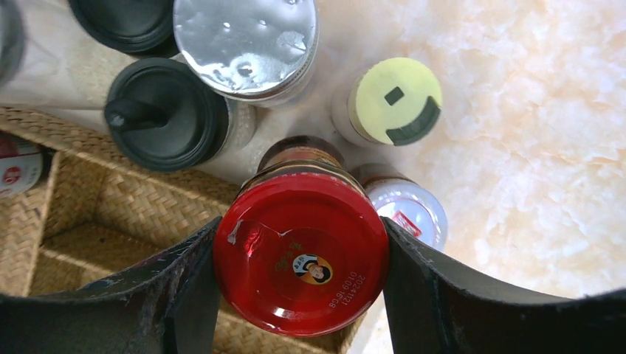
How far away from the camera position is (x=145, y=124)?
148mm

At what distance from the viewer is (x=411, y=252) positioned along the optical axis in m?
0.099

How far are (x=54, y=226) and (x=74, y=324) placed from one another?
0.263 meters

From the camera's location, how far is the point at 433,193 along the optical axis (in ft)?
0.949

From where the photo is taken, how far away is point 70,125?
254 mm

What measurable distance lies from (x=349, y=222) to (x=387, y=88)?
0.295 ft

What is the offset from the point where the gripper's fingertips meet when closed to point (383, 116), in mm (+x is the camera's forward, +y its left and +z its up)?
(23, -42, 54)

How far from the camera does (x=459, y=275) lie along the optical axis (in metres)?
0.082

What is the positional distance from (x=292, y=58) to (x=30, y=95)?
134 millimetres

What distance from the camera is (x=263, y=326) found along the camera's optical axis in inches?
4.67

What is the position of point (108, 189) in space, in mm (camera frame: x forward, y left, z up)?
(288, 186, -9)

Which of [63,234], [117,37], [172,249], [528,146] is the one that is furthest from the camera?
[528,146]

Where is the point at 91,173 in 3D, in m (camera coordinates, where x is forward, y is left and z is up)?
(0.267, 0.187, 0.005)

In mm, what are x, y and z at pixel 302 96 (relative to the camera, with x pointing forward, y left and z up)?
(274, 9, 71)

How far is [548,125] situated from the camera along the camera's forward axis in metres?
0.278

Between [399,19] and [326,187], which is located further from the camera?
[399,19]

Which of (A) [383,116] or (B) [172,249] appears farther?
(A) [383,116]

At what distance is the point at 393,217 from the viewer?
193mm

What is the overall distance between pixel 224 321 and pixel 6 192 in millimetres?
209

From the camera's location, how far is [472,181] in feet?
0.942

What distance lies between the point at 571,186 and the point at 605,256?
0.079m

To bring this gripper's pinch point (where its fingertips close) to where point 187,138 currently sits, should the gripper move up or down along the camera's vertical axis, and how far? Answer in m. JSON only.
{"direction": "up", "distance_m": 0.042}

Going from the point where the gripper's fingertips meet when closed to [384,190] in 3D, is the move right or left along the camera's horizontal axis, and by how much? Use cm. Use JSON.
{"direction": "right", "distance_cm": 4.7}

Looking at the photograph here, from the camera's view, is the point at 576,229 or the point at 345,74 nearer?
the point at 345,74

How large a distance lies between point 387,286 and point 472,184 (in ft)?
0.675

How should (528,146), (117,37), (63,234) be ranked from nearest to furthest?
1. (117,37)
2. (63,234)
3. (528,146)

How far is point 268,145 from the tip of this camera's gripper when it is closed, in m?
0.146
